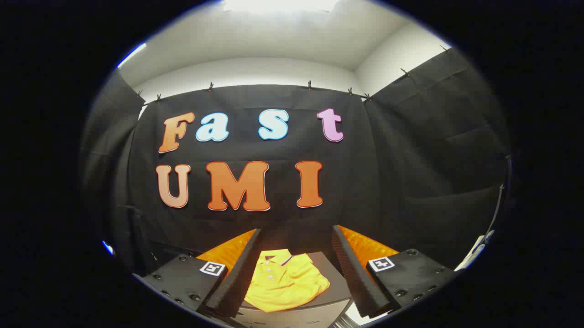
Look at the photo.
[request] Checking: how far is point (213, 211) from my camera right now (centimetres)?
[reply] 75.2 centimetres
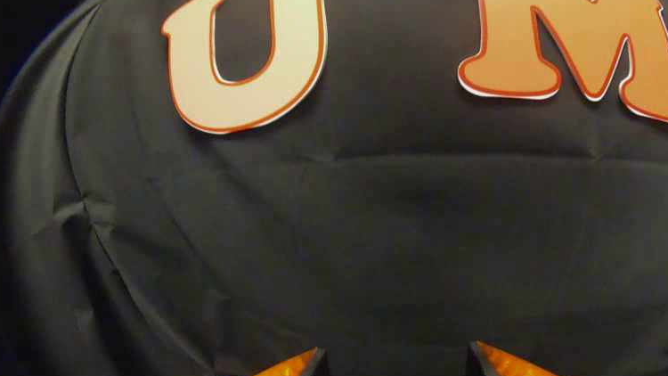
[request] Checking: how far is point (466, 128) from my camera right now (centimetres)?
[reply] 28.0 centimetres
